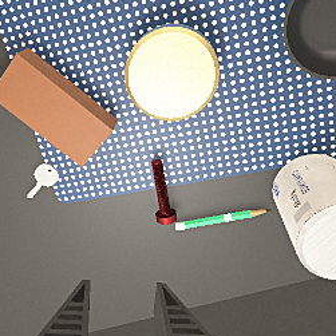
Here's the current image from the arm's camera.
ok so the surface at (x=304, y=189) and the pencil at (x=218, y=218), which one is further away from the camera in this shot the pencil at (x=218, y=218)
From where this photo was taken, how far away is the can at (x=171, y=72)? 39.0 centimeters
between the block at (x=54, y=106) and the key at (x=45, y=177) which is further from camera the key
